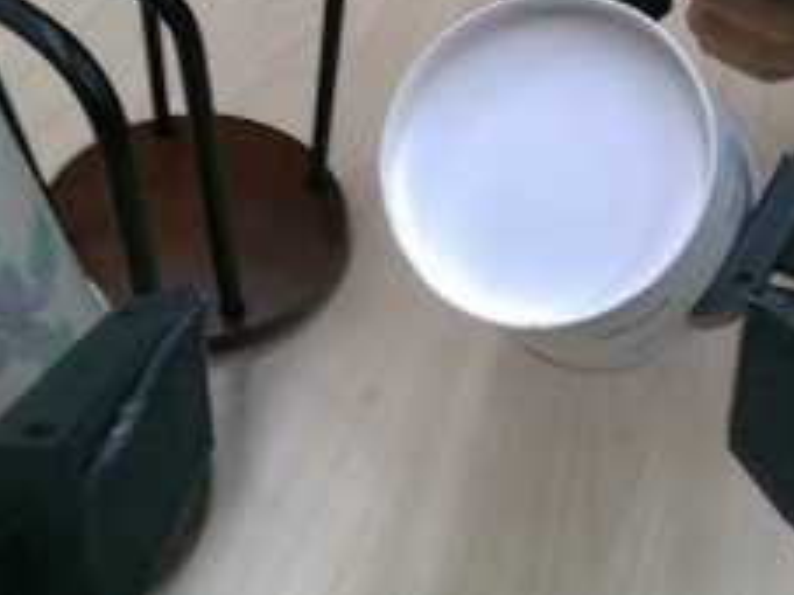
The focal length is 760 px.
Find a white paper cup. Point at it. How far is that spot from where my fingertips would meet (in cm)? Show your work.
Where the fingertips would meet: pixel (464, 334), depth ≈ 11.4 cm
White paper cup: pixel (564, 166), depth ≈ 11.8 cm
Ahead = object depth - fingertip depth = 11.8 - 11.4 = 0.4 cm
Right of the fingertips ≈ 1.6 cm
Down from the fingertips ≈ -2.6 cm
Distance = √(ahead² + right² + down²) = √(0.4² + 1.6² + (-2.6)²) = 3.1 cm
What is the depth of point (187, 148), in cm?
28.6
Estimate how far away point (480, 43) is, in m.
0.125
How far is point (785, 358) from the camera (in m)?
0.087
